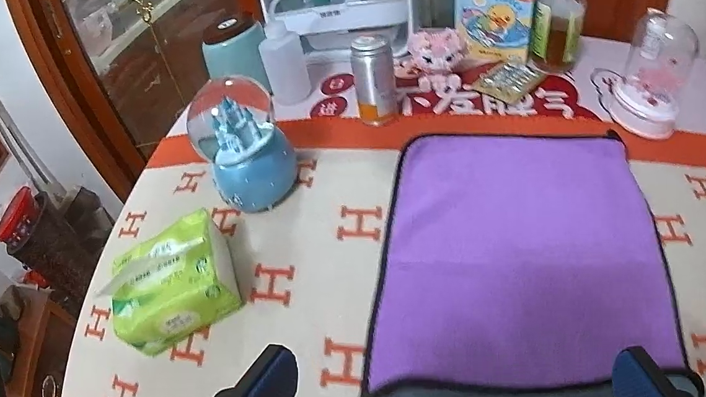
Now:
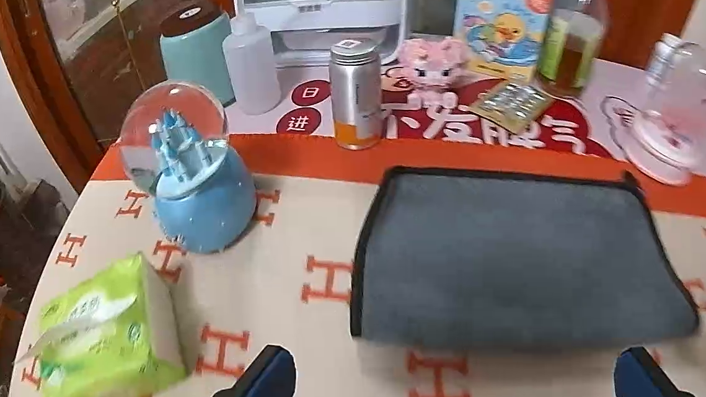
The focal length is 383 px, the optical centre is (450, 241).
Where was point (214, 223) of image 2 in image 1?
[265, 183]
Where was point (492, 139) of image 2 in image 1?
[492, 111]
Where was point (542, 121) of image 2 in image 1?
[535, 93]
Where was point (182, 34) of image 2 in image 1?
[222, 41]
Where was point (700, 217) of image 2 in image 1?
[681, 165]
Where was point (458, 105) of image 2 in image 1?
[462, 85]
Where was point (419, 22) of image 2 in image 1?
[428, 16]
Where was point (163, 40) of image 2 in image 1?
[206, 47]
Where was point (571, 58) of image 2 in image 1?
[558, 37]
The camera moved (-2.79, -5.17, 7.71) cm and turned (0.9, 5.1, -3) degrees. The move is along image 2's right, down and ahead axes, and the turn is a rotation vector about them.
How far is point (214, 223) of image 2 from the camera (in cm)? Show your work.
In image 1: (265, 183)
Lens distortion: too large to triangulate
Depth: about 28.3 cm
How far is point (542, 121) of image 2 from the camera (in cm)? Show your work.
In image 1: (535, 93)
Lens distortion: too large to triangulate
Depth: about 47.3 cm
